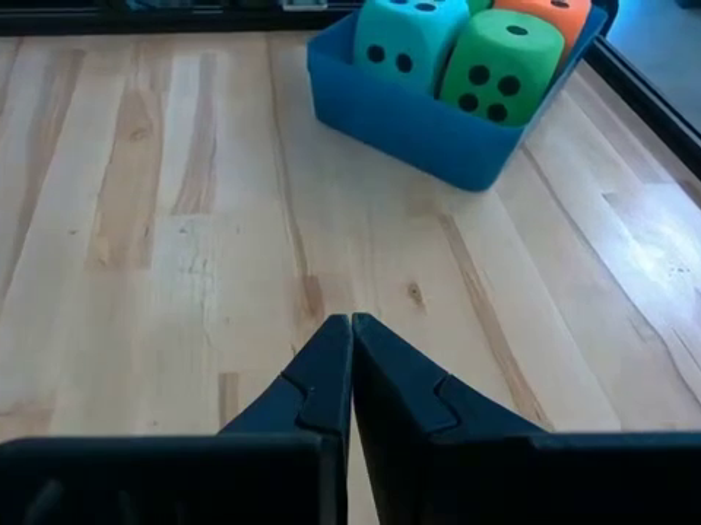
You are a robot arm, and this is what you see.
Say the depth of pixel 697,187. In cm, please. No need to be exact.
It's 42 cm away.
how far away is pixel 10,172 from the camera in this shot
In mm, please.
348 mm from the camera.
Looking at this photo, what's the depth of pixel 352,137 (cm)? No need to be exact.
Its depth is about 42 cm.
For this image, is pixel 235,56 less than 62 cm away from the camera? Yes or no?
yes
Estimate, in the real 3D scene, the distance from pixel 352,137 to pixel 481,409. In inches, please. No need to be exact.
Around 15 in.
